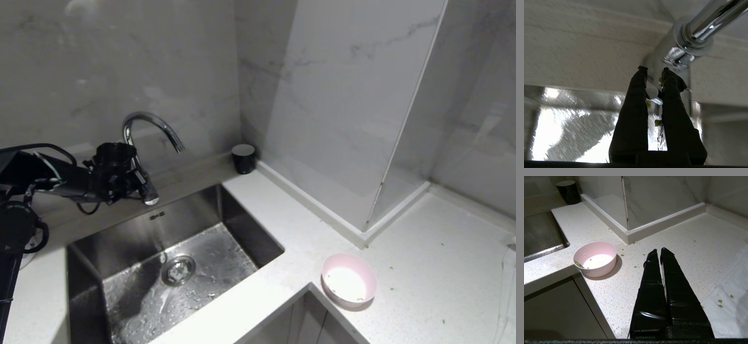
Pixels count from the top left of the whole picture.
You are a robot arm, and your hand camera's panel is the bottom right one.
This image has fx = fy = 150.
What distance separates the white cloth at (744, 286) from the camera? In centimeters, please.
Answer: 35.8 cm.
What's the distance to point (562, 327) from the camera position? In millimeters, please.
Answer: 638 mm.
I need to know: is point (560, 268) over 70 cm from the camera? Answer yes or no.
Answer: No.
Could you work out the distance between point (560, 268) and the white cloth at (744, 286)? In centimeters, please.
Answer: 51.8 cm.
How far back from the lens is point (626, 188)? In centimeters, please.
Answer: 43.3 cm.
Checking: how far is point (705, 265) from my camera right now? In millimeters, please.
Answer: 426 mm.
